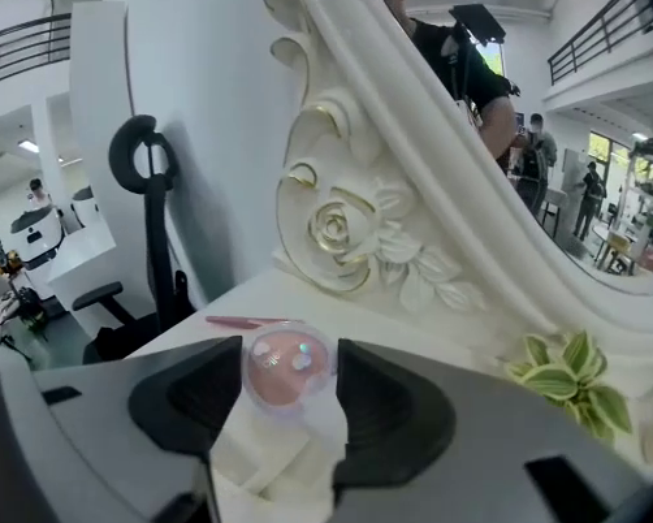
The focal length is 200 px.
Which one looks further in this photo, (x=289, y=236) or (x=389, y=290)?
(x=289, y=236)

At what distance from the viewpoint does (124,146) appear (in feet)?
0.72

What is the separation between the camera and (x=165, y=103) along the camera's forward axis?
30.0 centimetres

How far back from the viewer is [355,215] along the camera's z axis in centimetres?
16.1

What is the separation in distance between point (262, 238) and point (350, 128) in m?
0.25

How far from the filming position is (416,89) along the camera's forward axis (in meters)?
0.09

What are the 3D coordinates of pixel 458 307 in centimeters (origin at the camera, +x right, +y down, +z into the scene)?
(11.7, 4.2, 16.1)

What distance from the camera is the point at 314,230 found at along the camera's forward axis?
0.19m

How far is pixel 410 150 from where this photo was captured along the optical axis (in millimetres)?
115

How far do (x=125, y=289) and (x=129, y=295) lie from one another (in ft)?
0.12

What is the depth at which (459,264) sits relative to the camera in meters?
0.14

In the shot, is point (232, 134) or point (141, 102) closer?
point (232, 134)

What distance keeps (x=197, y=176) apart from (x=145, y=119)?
0.18 meters

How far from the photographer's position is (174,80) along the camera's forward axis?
0.806 feet

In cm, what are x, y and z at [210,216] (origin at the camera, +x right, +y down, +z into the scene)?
(-27.9, -10.7, 41.3)

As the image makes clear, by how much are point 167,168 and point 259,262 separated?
0.39 m

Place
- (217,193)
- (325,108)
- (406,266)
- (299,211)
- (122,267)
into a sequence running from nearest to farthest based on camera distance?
(325,108) < (406,266) < (299,211) < (217,193) < (122,267)
